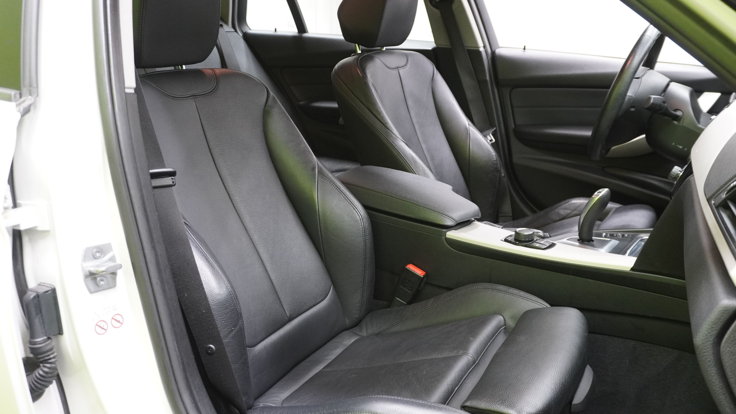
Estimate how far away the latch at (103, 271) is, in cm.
78.5
